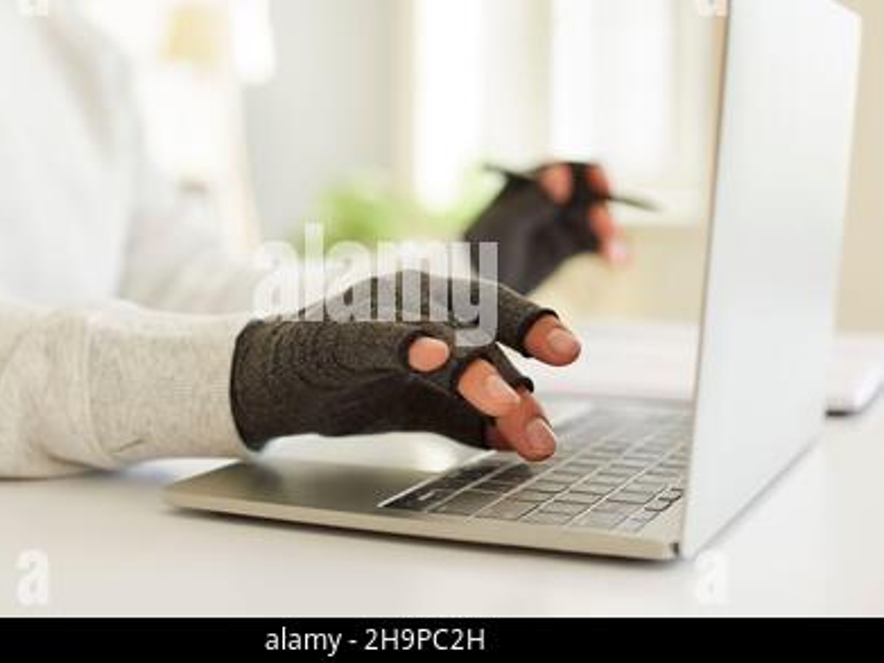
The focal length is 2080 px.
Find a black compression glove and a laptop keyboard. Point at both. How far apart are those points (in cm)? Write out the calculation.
Black compression glove: at (374, 363), depth ≈ 90.8 cm
Laptop keyboard: at (575, 478), depth ≈ 97.2 cm
Gap in the image plane ≈ 10.9 cm
Depth gap = 97.2 − 90.8 = 6.4 cm
Total distance = √(gap in the image plane² + depth gap²) = √(10.9² + 6.4²) = 12.6 cm
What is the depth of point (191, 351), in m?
0.992
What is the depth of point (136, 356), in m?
1.003
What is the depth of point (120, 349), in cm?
100.7
